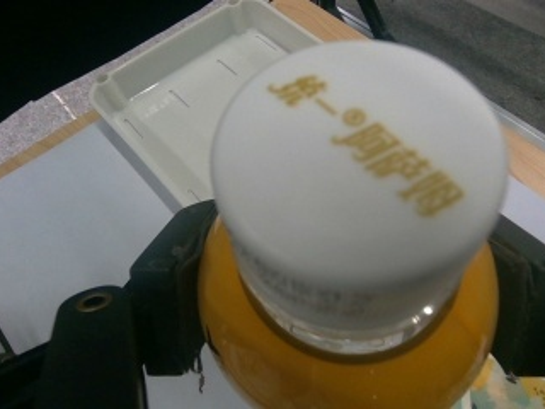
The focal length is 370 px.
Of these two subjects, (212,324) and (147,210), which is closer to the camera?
(212,324)

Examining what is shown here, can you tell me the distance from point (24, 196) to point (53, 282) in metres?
0.10

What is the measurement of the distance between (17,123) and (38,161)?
120.6cm

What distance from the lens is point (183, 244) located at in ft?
0.26

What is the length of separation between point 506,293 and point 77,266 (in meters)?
0.33

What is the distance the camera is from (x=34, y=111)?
1.38m

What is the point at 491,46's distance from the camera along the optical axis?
1.24 m

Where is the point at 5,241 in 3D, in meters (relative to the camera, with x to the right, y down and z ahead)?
(-0.231, 0.032, 0.341)

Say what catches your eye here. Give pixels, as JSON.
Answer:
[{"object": "orange bottle", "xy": [351, 339]}]

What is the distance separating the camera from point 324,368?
0.197 ft

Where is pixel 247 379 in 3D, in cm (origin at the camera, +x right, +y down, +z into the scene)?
(-0.4, 3.1, 6.6)

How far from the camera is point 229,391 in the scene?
0.26 meters

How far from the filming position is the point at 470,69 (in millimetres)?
1202

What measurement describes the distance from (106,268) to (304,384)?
0.29 m

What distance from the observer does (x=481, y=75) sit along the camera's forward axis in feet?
3.88

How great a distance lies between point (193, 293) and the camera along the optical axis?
0.08 metres

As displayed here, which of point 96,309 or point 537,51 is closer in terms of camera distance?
point 96,309

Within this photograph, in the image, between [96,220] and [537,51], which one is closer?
[96,220]
